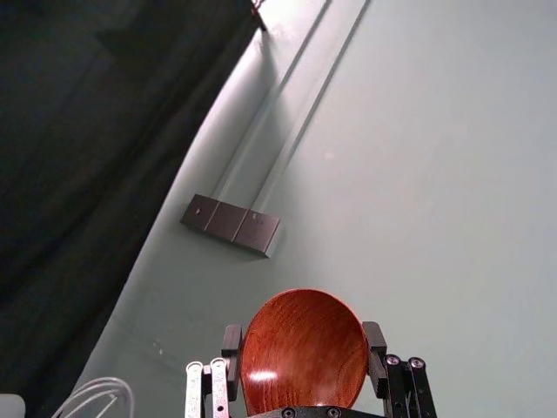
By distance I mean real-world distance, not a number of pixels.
<question>Measure how far the point at <458, 178> and the point at <165, 306> are from each other.</question>
<answer>0.719 m</answer>
<question>Less than 0.79 m from the camera: is that where the point at <516, 380> is?</question>
<answer>yep</answer>
<question>Depth to the point at <506, 252>, please.</question>
<answer>0.628 m</answer>
<question>I need to know: is the point at <165, 306> over 0.6 m from the camera?</question>
<answer>yep</answer>
<question>How far away does the point at <305, 198> sit from the point where this was shot?</question>
<answer>0.814 m</answer>
